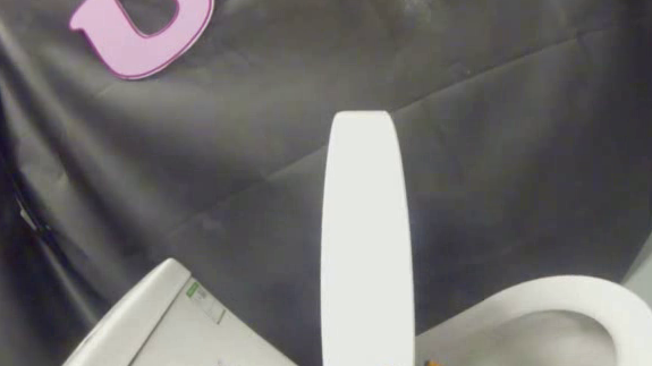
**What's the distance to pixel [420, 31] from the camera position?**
24.1 inches.

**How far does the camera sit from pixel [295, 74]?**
25.8 inches.

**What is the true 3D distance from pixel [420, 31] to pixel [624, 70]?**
17.6 inches.

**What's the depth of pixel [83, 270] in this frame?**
26.7 inches.

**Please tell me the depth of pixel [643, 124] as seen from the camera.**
23.6 inches.

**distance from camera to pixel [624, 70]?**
22.3 inches.

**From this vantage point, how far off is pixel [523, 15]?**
22.6 inches.

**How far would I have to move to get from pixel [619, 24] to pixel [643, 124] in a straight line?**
10.6 inches.

